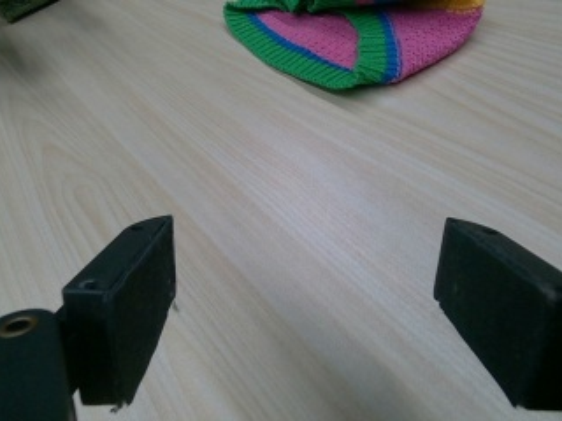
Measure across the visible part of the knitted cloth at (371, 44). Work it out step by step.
Physical size ≈ 13.7 cm
Opposite edges: (244, 44), (461, 44)
Size in pixels = 461 - 244 = 217 px
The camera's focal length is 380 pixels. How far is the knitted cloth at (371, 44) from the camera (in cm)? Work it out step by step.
Distance = focal length * physical size / size in pixels = 380 * 13.7 / 217 = 24.0 cm
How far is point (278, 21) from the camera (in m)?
0.272
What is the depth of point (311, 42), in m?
0.250
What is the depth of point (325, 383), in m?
0.135
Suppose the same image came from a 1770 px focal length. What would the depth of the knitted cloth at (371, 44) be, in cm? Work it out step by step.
Distance = focal length * physical size / size in pixels = 1770 * 13.7 / 217 = 111.7 cm
